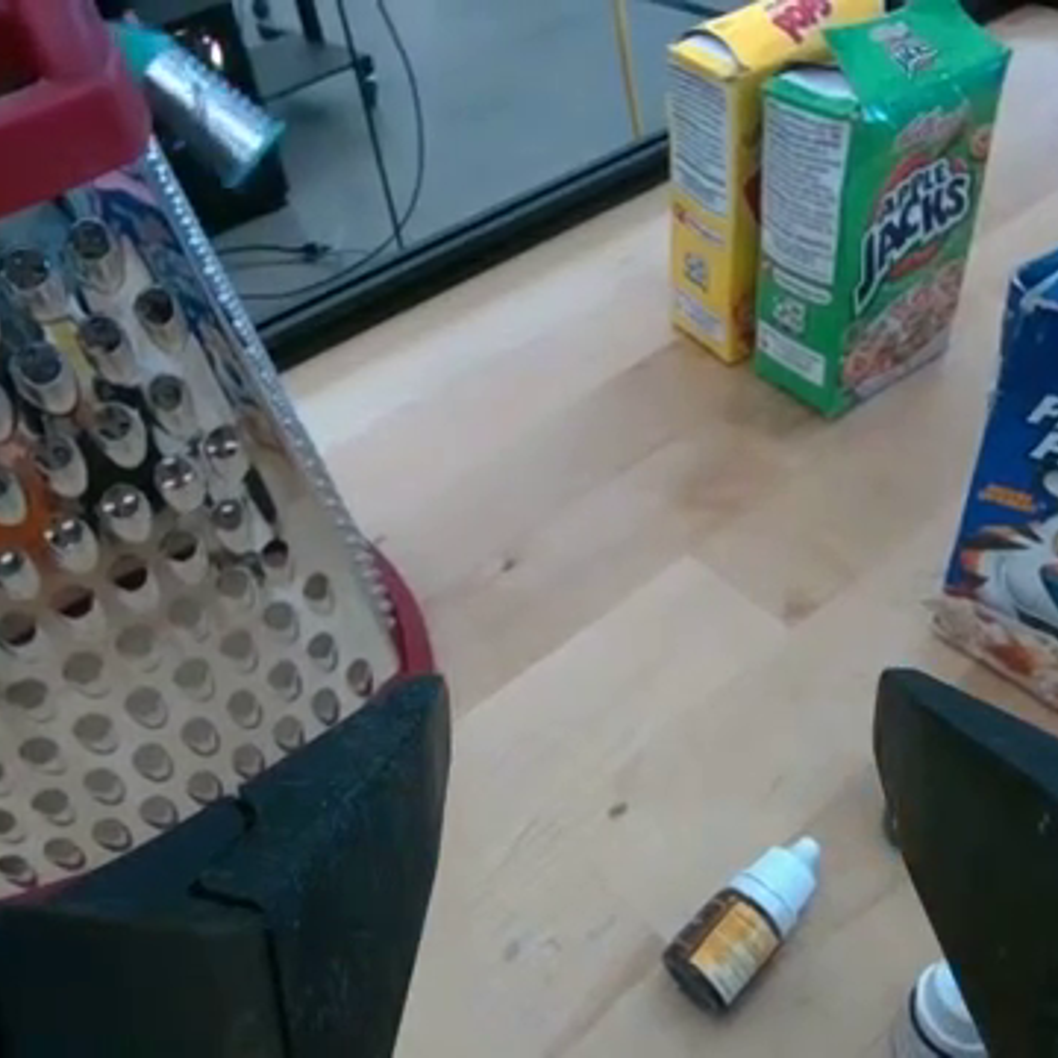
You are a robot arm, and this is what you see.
Input: how long is the small bottle at x=727, y=941 actually, not in the image
Output: Around 4.8 cm long.
Input: Let me know the depth of the small bottle at x=727, y=941.
Output: Somewhere near 21.8 cm.
Input: The small bottle at x=727, y=941 width?
Output: About 1.8 cm across.
